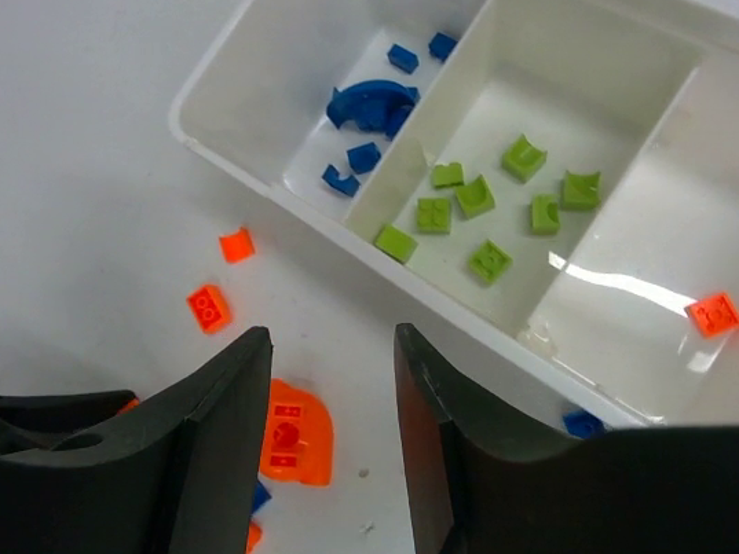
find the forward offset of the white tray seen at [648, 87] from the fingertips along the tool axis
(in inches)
5.0 in
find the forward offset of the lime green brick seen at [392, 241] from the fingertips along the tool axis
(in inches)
4.3 in
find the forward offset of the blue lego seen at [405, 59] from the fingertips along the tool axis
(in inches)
7.9 in
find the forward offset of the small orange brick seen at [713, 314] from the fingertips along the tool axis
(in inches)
2.3 in
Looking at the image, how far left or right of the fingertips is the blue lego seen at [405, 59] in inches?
right: 1.4 in
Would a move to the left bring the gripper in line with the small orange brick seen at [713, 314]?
no
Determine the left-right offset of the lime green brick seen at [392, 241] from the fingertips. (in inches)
right: 1.1 in
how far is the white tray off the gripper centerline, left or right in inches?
right: 5.3 in
